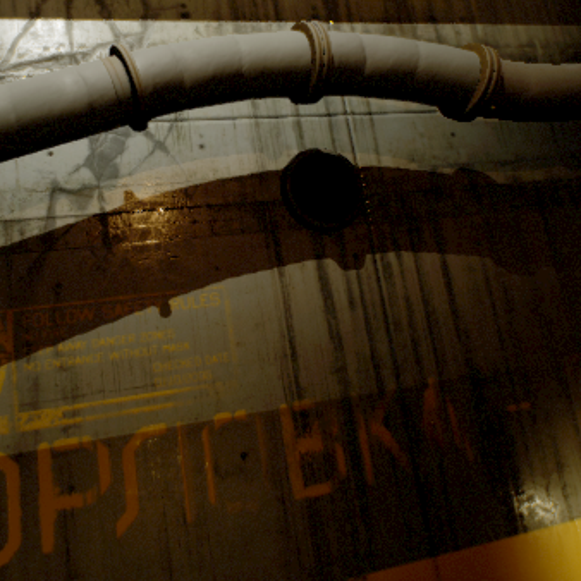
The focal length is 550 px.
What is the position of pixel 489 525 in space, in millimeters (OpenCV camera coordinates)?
(1671, 2014, 5605)

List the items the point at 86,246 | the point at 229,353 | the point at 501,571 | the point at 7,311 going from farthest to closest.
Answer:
1. the point at 501,571
2. the point at 229,353
3. the point at 86,246
4. the point at 7,311

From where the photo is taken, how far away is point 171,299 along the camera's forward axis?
184 inches

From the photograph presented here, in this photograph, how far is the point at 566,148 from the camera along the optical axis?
6.52 metres

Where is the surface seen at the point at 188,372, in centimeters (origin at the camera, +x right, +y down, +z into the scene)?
(-89, 66, 468)

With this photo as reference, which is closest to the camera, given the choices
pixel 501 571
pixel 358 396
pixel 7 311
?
pixel 7 311

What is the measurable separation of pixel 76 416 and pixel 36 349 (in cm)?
62

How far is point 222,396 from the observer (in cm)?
478

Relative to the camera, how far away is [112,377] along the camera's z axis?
444 centimetres

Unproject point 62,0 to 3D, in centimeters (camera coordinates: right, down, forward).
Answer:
(-211, -269, 453)

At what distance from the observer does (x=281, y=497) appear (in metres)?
4.89

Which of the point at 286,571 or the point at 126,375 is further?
the point at 286,571

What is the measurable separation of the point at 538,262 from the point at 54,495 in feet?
16.7

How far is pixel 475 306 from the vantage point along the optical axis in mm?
5829

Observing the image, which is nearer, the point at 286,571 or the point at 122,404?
the point at 122,404

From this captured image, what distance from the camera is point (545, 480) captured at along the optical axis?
5.89 m

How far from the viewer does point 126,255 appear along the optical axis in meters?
4.56

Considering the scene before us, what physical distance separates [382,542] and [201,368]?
2.11 metres

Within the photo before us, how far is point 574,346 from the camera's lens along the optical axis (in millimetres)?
6215

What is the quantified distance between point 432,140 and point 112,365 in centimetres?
391

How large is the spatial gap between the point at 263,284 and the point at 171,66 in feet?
7.01

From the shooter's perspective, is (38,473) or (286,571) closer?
(38,473)

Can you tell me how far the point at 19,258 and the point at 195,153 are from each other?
5.91 feet
